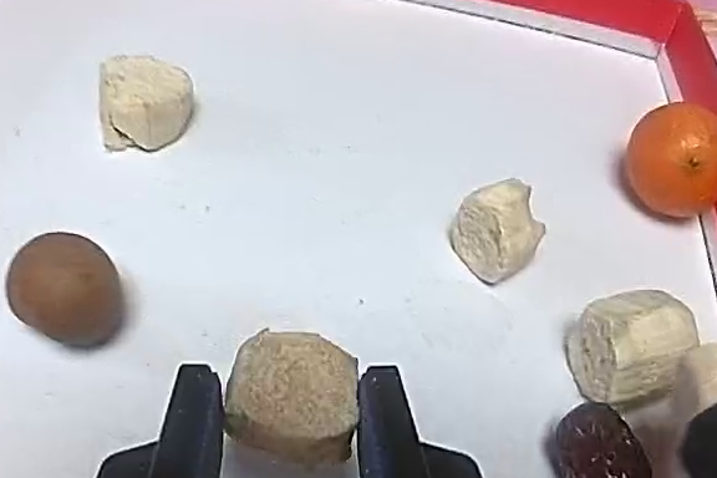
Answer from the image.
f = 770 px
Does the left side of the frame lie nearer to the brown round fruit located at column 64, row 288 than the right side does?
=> Yes.
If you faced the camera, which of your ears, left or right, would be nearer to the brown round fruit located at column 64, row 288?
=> Right.
